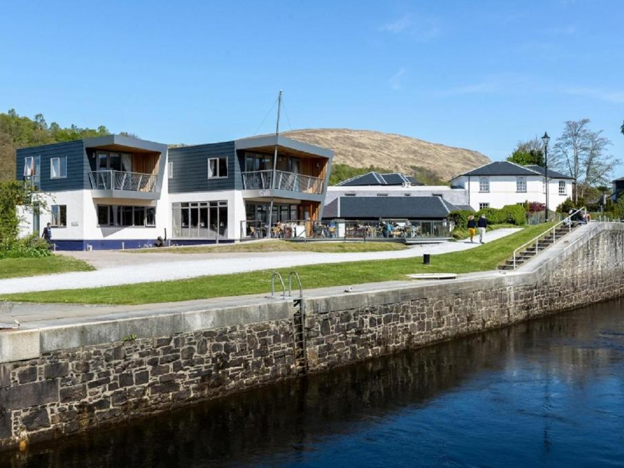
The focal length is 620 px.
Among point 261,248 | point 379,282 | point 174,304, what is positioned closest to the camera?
point 174,304

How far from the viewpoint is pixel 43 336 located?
10283 mm

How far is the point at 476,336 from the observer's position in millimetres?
20941

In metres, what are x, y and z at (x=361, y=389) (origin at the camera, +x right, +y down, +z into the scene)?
(1.16, 3.64, 14.50)

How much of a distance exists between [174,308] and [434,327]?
900 cm

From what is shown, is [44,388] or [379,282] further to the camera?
[379,282]

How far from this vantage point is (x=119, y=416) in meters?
11.3

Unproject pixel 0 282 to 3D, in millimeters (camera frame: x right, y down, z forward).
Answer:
(-9488, 1469, 18912)

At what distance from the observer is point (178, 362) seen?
12.3 metres

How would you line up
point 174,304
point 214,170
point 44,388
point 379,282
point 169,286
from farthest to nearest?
point 214,170, point 379,282, point 169,286, point 174,304, point 44,388

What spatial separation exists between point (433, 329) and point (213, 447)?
10.3 metres

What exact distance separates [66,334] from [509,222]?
4521 cm

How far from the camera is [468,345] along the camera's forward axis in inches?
774

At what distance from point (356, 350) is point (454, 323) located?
5153 mm

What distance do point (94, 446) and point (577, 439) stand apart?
853 centimetres

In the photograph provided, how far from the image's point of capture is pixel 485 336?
2103 cm

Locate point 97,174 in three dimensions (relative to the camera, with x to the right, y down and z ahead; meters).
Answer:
(-12.95, -3.57, 37.50)

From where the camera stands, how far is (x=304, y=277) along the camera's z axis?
67.8 feet

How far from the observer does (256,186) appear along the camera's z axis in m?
38.5

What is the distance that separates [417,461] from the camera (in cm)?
1032

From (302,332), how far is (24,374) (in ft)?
21.8

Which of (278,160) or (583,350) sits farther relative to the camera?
(278,160)

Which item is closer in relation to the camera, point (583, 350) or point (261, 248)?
point (583, 350)
